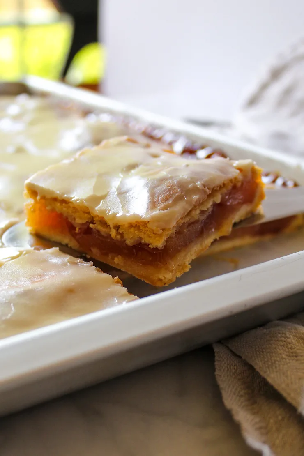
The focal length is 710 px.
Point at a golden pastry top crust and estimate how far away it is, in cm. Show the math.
Pixel: (134, 182)
Endpoints: (25, 184), (251, 169)
Size in pixels = sqrt((251 - 25)^2 + (184 - 169)^2) = 226 px
True size: about 8.5 cm
Depth = focal length * true size / size in pixels = 710 * 8.5 / 226 = 26.7 cm
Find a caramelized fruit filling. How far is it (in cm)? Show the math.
Pixel: (142, 249)
Endpoints: (37, 231), (252, 202)
Size in pixels = sqrt((252 - 37)^2 + (231 - 202)^2) = 217 px
True size: about 8.2 cm
Depth = focal length * true size / size in pixels = 710 * 8.2 / 217 = 26.8 cm
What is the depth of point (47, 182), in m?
0.270
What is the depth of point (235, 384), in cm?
21.8
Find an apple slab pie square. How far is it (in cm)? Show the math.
Pixel: (140, 206)
Endpoints: (27, 206), (259, 204)
Size in pixels = sqrt((259 - 27)^2 + (206 - 204)^2) = 232 px
True size: about 8.6 cm
Depth = focal length * true size / size in pixels = 710 * 8.6 / 232 = 26.3 cm
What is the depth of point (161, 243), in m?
0.244
